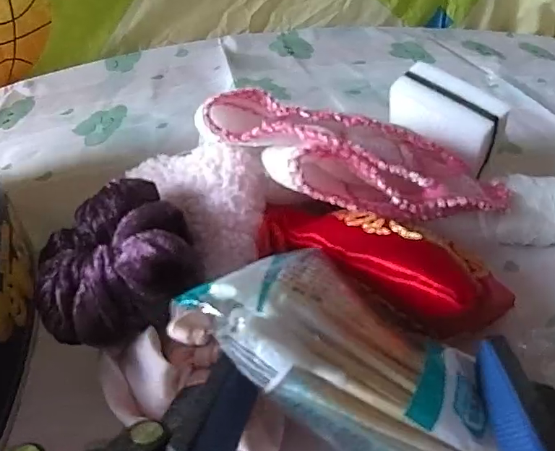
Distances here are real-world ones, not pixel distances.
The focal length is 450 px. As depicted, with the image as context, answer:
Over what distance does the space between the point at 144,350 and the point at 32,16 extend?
40.6 cm

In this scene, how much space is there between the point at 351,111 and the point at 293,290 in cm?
22.2

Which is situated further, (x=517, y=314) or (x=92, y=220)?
(x=517, y=314)

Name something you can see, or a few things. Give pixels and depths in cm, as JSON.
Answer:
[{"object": "pale pink cloth", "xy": [142, 375], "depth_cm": 12.1}, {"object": "red pouch", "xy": [381, 268], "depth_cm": 11.8}, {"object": "purple scrunchie", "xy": [113, 268], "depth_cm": 12.3}]

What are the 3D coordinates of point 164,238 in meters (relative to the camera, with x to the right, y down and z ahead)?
(-0.033, 0.004, 0.127)

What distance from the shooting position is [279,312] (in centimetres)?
9.9

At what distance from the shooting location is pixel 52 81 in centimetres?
40.4

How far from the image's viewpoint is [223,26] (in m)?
0.453

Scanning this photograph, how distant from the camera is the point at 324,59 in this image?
0.397 meters

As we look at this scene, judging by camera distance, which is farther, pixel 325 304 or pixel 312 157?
pixel 312 157

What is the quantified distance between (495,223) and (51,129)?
328mm

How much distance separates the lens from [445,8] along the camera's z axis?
478 mm

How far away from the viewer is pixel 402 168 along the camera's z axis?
0.145m

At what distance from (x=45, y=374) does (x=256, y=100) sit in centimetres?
13.6

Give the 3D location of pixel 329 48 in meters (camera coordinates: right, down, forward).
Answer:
(0.048, -0.182, 0.425)

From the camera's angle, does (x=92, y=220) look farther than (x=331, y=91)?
No

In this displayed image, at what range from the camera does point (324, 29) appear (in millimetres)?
455

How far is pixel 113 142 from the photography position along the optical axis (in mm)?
292
